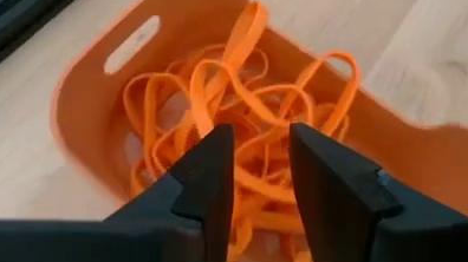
How far is the orange basket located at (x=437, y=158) from the end of the gripper fingers, in meters?
Close to 0.096 meters.
